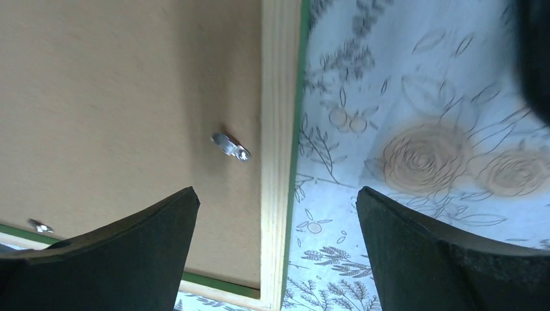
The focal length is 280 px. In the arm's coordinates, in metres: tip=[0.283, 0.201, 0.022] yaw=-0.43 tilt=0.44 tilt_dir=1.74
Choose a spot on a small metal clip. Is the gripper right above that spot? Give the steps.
Small metal clip: at (229, 146)
Spot straight below the gripper: (279, 185)
Error right in the picture ≈ -0.027 m
Error up in the picture ≈ 0.022 m
Picture right, in the arm's axes = (cos(yaw), sin(yaw)) = (cos(-0.43), sin(-0.43)) = (0.909, -0.417)
Picture up, in the arm's axes = (-sin(yaw), cos(yaw)) = (0.417, 0.909)
Move = error right × picture right + error up × picture up = -0.027 × (0.909, -0.417) + 0.022 × (0.417, 0.909) = (-0.015, 0.031) m
Target = tip + move = (0.283, 0.201) + (-0.015, 0.031) = (0.268, 0.232) m
Distance to move = √((-0.015)² + 0.031²) = 0.034 m
Lined up (within 0.02 m)? 0.034 ≥ 0.02, so no
